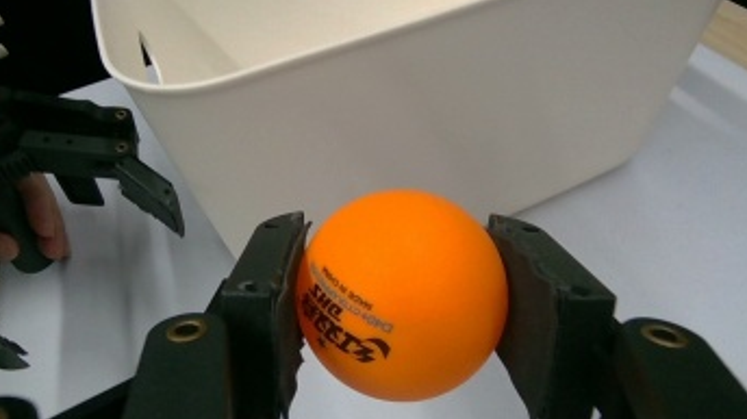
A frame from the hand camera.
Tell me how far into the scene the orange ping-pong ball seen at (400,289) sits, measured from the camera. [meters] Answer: 0.063 m
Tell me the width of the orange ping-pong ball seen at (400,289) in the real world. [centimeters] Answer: 3.3 cm
